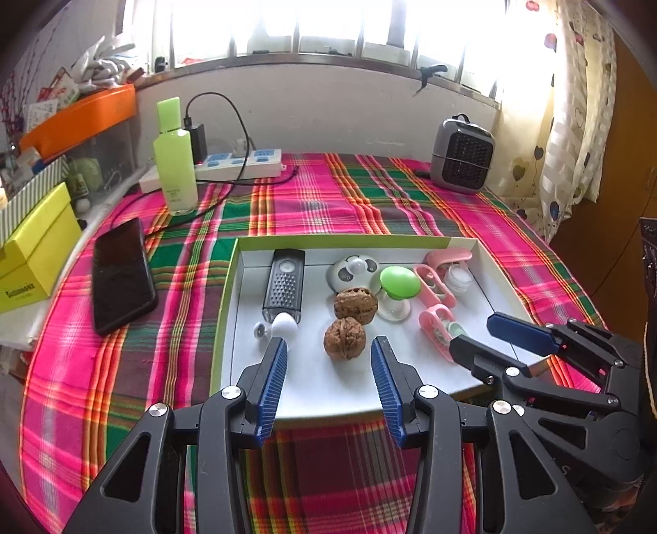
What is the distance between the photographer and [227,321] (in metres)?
0.160

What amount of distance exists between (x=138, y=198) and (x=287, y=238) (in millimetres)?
324

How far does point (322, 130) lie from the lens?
0.509 meters

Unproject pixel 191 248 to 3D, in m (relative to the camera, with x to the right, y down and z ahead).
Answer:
(-0.146, -0.033, 0.240)

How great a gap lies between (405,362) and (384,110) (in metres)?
0.563

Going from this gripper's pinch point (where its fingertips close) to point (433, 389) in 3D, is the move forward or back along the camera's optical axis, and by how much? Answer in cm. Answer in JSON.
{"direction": "back", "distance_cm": 5.4}

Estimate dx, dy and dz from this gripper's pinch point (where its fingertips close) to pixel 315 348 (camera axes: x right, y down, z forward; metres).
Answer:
(-0.009, 0.014, 0.045)

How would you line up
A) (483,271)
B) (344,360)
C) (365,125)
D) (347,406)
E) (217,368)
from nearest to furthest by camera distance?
(217,368) → (347,406) → (344,360) → (483,271) → (365,125)

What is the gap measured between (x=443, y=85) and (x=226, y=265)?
25.51 inches

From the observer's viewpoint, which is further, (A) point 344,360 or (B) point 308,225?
(B) point 308,225

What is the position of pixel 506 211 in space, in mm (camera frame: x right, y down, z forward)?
(344, -131, 388)

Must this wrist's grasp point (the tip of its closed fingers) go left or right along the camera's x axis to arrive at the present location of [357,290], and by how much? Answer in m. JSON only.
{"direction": "right", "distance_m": 0.021}

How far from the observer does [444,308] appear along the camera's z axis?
7.22 inches

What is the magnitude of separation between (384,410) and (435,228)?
0.274m

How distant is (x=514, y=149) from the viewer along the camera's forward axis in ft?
1.626

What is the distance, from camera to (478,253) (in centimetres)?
23.2

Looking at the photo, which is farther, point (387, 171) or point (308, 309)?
point (387, 171)

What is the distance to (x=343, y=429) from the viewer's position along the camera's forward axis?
137mm

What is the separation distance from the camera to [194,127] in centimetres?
31.4

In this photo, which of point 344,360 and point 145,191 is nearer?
point 344,360

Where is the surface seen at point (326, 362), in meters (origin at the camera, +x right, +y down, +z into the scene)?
(-0.002, 0.058, 0.168)

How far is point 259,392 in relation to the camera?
0.078m

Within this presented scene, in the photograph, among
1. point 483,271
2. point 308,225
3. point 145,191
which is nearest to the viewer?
point 483,271

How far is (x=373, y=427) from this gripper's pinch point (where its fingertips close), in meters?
0.066

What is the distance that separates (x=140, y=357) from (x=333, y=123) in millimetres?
568

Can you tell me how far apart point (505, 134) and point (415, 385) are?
30.52 inches

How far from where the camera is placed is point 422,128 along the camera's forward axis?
1.741 feet
